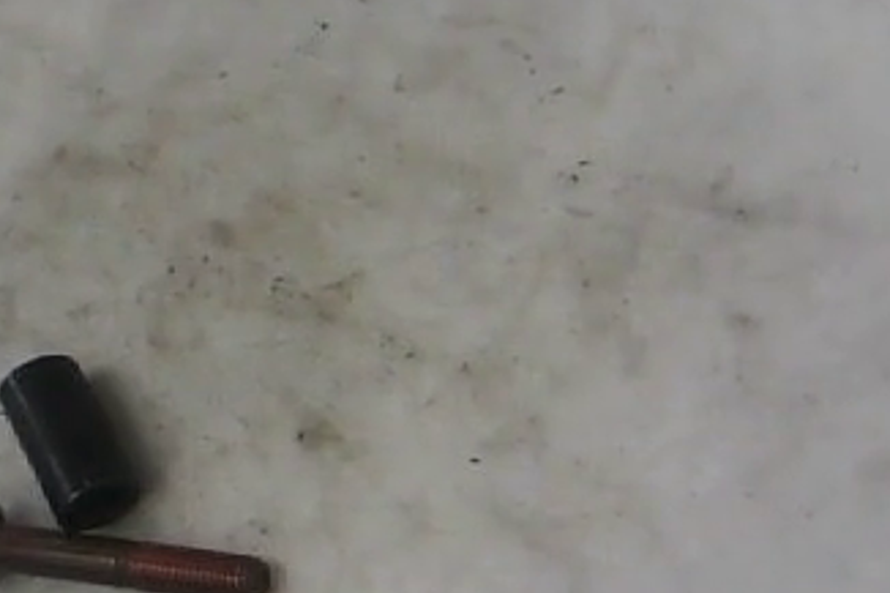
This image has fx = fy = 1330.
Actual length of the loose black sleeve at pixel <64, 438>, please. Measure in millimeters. About 38 millimeters.
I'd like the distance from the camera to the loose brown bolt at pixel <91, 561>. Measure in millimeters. About 266 millimeters.
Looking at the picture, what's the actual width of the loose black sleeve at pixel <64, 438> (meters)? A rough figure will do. About 0.02 meters.
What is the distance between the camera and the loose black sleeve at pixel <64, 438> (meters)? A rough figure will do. About 0.27 meters.
